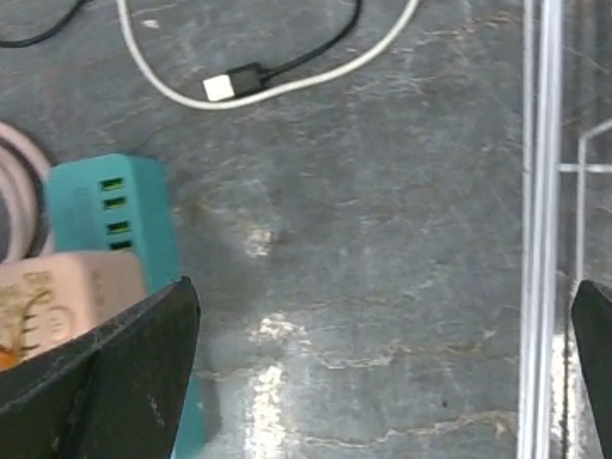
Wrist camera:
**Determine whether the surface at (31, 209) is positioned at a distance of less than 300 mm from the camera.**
No

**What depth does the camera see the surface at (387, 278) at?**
33.2 cm

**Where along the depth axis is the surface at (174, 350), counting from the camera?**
13.9 cm

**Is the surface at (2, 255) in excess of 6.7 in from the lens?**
Yes

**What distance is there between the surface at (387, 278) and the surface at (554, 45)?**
13.8 cm

